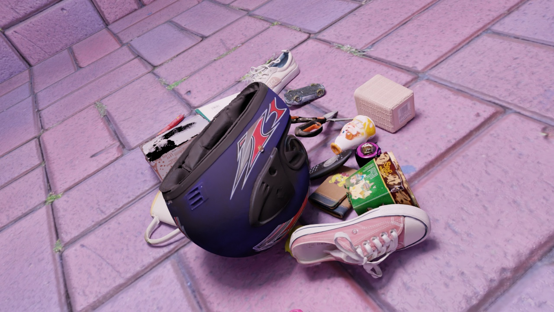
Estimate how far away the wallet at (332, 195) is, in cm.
82.1
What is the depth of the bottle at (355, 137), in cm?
90.3
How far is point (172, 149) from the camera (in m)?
0.976
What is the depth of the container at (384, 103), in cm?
93.3
